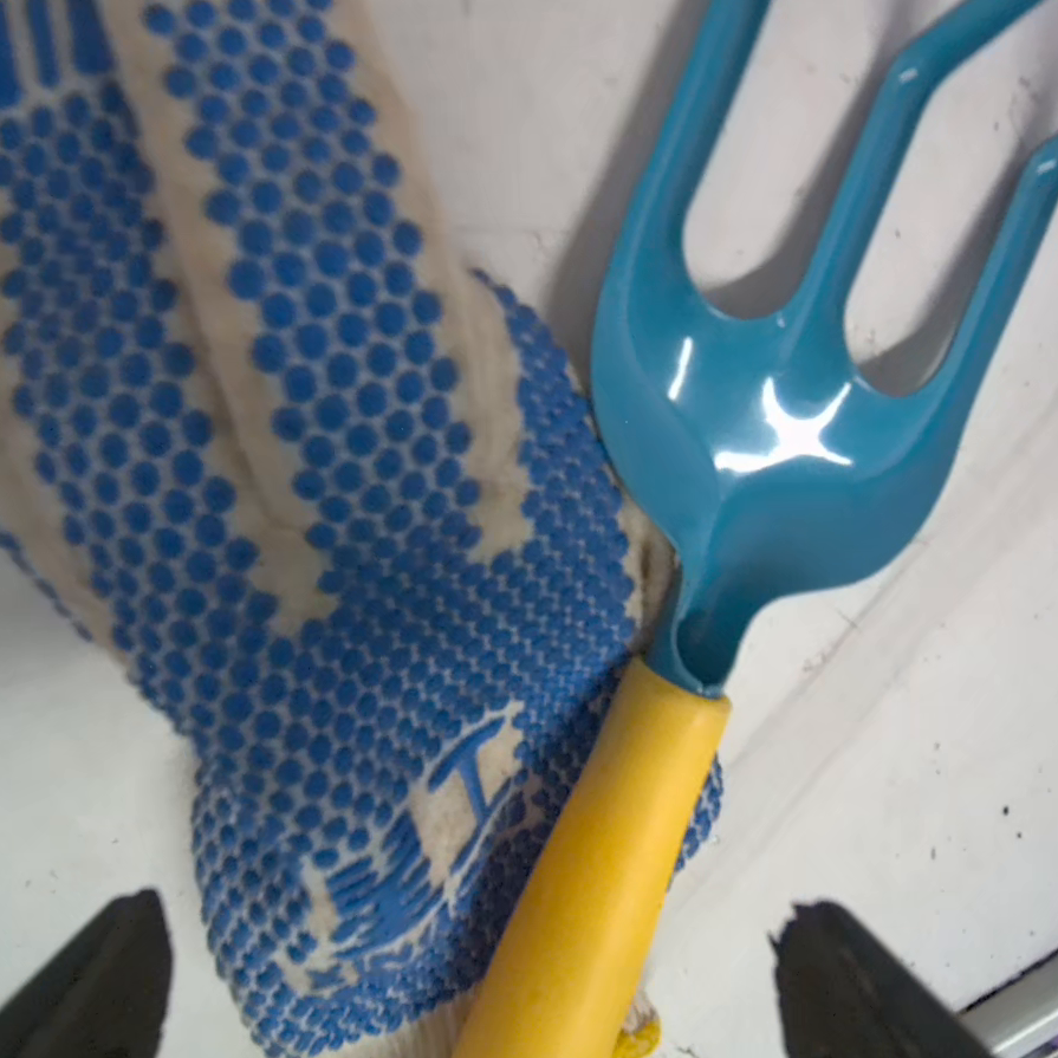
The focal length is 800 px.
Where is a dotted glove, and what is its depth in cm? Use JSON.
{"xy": [304, 481], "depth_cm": 8.9}
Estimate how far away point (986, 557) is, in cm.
15.8
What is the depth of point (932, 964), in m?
0.197
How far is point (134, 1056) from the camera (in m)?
0.086
